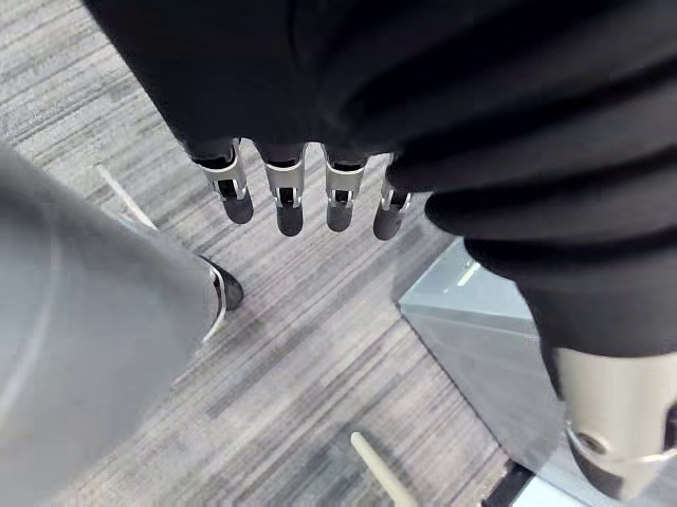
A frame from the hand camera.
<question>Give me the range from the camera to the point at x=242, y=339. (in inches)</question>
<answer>Somewhere near 21.5in.</answer>
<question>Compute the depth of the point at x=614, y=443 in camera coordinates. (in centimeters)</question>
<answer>It's roughly 12.0cm from the lens.</answer>
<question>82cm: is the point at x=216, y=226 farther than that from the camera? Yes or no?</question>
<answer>no</answer>
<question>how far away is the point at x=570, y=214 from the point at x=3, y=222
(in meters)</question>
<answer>Estimated: 0.181m.</answer>
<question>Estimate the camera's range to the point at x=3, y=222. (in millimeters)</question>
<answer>Somewhere near 118mm.</answer>
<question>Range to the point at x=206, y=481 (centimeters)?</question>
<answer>Roughly 53.6cm from the viewpoint.</answer>
